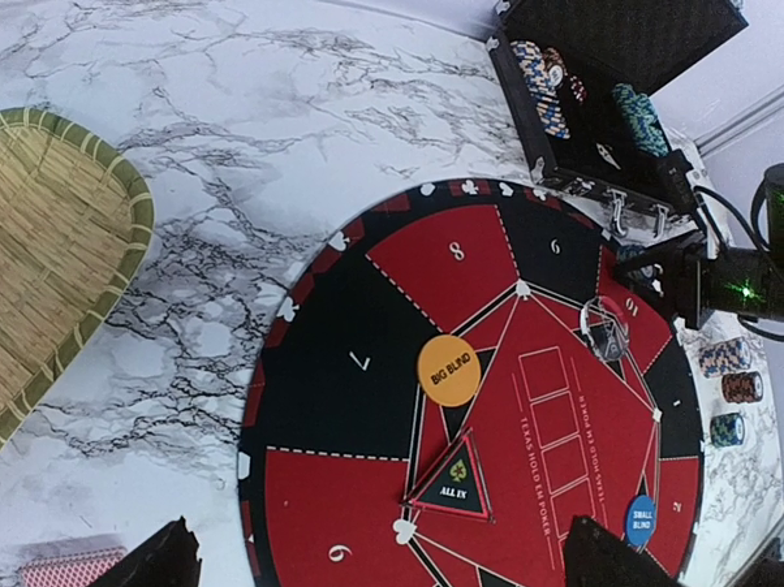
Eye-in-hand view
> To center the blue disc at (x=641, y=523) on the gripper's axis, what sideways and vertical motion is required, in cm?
24.3 centimetres to the right, 21.7 centimetres down
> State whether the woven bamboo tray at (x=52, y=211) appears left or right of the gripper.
Left
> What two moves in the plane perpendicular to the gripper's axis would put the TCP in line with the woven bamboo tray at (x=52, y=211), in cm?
19.8 centimetres to the left, 5.9 centimetres up
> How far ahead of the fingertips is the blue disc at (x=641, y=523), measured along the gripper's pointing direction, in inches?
Approximately 6.1 inches
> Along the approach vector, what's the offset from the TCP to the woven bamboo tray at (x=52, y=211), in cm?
Approximately 15.8 centimetres
